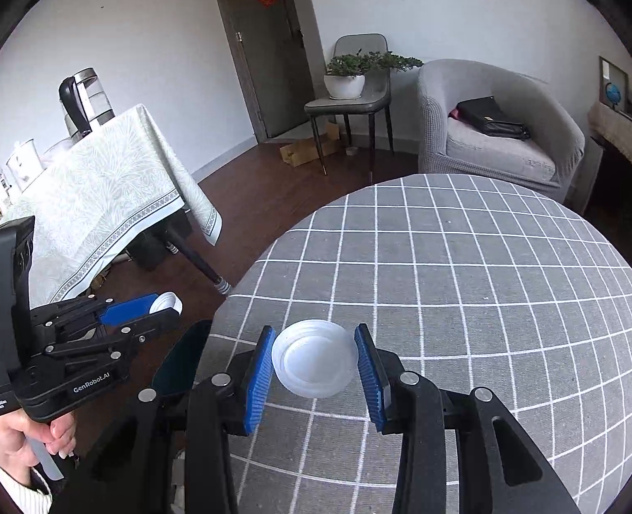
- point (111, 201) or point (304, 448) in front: Point (304, 448)
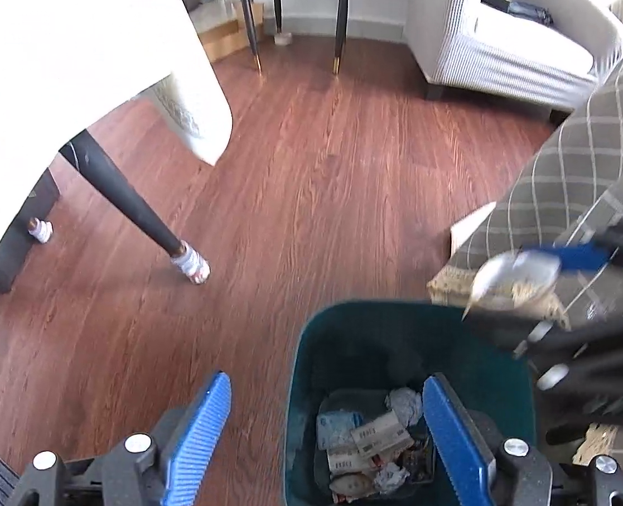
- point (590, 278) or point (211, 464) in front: Point (590, 278)
